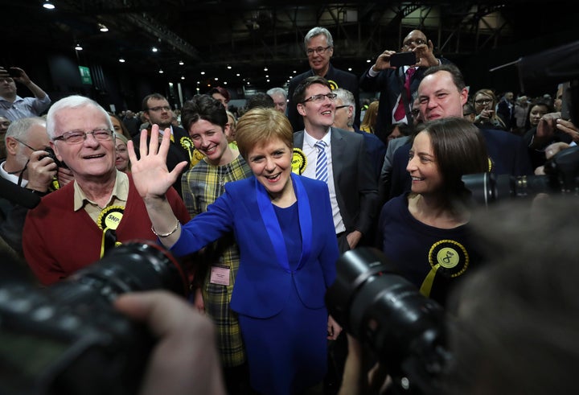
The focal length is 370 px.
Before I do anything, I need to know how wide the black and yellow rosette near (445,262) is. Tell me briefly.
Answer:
Around 11cm across.
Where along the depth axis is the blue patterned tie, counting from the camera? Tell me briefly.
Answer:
177cm from the camera.
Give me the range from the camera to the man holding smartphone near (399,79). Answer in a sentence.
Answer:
That's 208cm.
